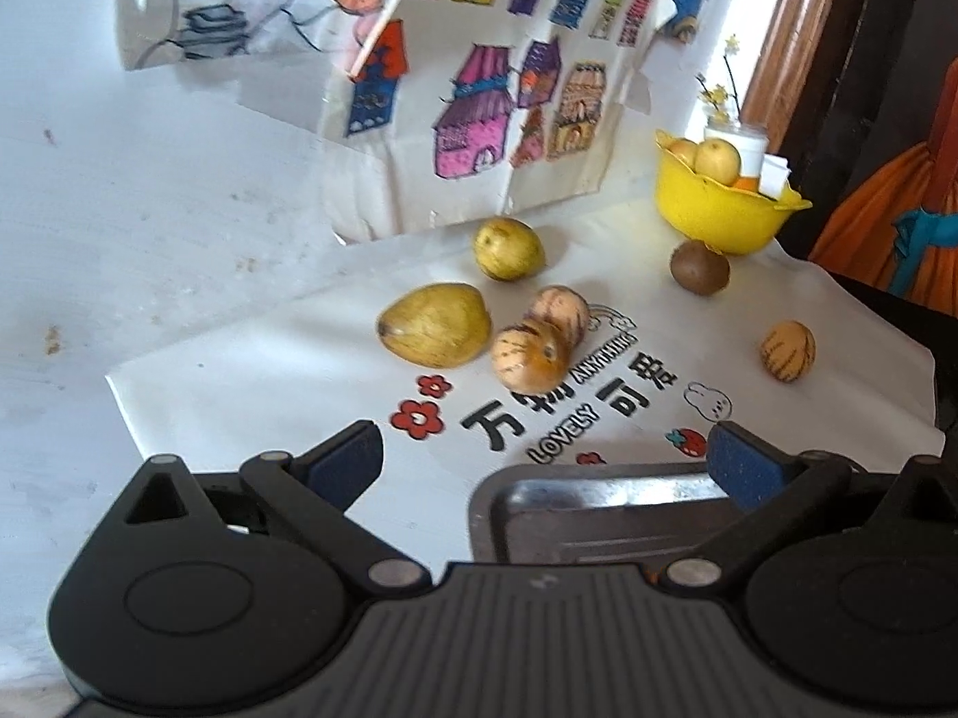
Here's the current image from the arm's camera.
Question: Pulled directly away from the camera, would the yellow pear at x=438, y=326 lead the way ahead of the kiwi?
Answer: no

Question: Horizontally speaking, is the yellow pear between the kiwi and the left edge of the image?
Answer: yes

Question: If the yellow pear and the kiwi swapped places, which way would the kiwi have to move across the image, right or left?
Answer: left

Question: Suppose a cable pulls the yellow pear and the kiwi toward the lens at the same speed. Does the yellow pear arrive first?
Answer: yes

